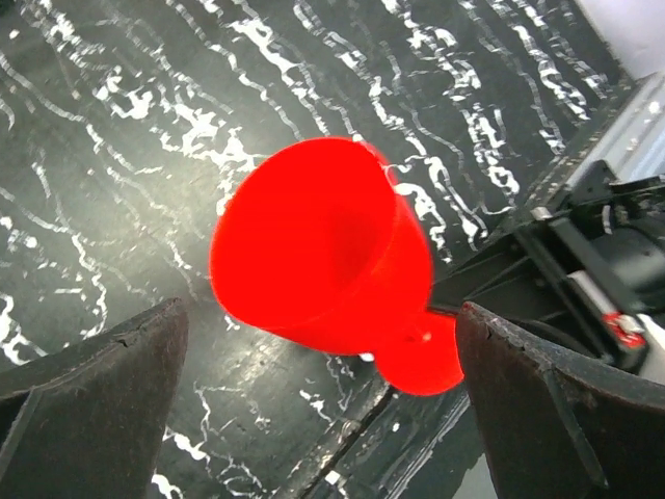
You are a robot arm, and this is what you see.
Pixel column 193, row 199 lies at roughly 15.0in from the camera.
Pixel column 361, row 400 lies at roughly 16.6in from the camera.
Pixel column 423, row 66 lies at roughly 19.0in from the camera.
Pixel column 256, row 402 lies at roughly 15.1in from the camera.
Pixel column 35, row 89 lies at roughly 13.5in from the camera.
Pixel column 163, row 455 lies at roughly 13.9in from the camera.
